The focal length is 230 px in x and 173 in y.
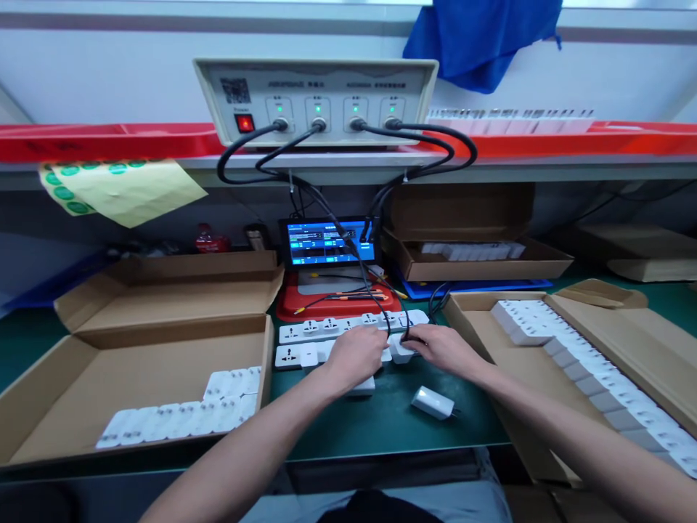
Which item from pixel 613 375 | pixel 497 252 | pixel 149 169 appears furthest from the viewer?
pixel 497 252

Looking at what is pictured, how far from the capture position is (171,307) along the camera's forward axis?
54.9 cm

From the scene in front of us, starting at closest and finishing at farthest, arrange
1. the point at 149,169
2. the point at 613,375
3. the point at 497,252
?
the point at 149,169 < the point at 613,375 < the point at 497,252

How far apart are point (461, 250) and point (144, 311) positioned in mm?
912

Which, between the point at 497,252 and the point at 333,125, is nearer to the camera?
the point at 333,125

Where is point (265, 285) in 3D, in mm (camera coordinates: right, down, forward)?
(-235, 89, 643)

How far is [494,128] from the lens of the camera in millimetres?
432

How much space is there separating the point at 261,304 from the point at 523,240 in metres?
0.868

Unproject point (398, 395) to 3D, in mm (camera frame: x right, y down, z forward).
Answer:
(98, 350, 456)

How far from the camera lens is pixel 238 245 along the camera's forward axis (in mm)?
776

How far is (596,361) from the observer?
47.6cm

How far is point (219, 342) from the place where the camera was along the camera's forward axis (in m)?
0.477

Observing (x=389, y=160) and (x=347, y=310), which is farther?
(x=347, y=310)

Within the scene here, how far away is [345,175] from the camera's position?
0.391 metres

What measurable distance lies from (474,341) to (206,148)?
67.1 centimetres

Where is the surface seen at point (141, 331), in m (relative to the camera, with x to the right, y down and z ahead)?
(-0.425, 0.189, 0.458)

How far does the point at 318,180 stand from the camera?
39.1cm

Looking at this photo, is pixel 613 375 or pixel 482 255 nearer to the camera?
pixel 613 375

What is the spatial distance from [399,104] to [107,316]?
0.781 m

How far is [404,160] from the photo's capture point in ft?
1.228

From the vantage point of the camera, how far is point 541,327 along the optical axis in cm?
54.2

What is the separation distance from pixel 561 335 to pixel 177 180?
0.842m

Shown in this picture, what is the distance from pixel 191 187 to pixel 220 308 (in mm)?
364
